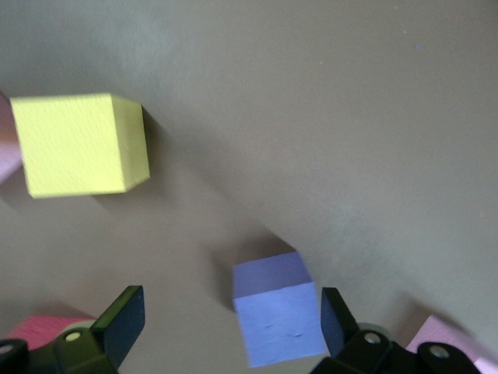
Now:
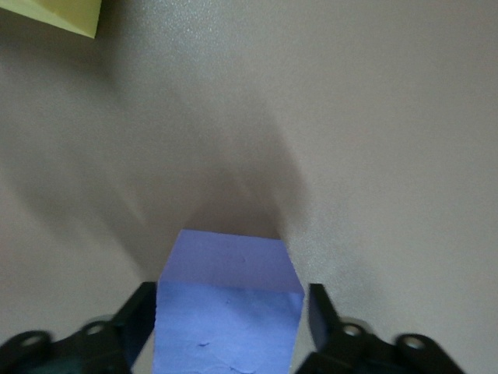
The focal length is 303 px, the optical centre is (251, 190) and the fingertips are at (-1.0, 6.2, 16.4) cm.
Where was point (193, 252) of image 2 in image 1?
[246, 277]
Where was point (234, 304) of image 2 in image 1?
[278, 299]
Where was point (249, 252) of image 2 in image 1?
[278, 266]
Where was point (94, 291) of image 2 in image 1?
[196, 321]
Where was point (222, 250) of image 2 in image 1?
[262, 270]
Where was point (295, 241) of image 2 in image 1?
[305, 249]
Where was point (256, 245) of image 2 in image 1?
[281, 260]
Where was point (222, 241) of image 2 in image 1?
[260, 264]
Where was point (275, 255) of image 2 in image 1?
[294, 263]
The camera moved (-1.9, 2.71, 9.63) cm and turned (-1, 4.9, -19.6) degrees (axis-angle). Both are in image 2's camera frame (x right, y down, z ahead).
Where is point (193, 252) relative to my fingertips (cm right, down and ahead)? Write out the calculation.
In image 1: (246, 277)
Lens distortion: small, but the parallax is too slight for a reliable depth
Depth: about 14.7 cm
Right of the camera = (x - centre x) * depth / focal length = (193 - 251) * 14.7 / 303 = -2.8 cm
Down from the camera = (y - centre y) * depth / focal length = (252 - 190) * 14.7 / 303 = 3.0 cm
From the fingertips = (right, down, depth) - fingertips = (-2.8, 3.0, 14.7) - (-1.0, 6.2, 16.4) = (-1.8, -3.2, -1.7) cm
Is that point where the fingertips would close? no
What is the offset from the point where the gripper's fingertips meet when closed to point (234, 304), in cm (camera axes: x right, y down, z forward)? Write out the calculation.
In image 1: (278, 299)
Lens distortion: small, but the parallax is too slight for a reliable depth
Depth: about 12.0 cm
Right of the camera = (x - centre x) * depth / focal length = (234 - 251) * 12.0 / 303 = -0.7 cm
Down from the camera = (y - centre y) * depth / focal length = (304 - 190) * 12.0 / 303 = 4.5 cm
From the fingertips = (right, down, depth) - fingertips = (-0.7, 4.5, 12.0) - (-1.0, 6.2, 16.4) = (0.3, -1.7, -4.4) cm
Is that point where the fingertips would close? no
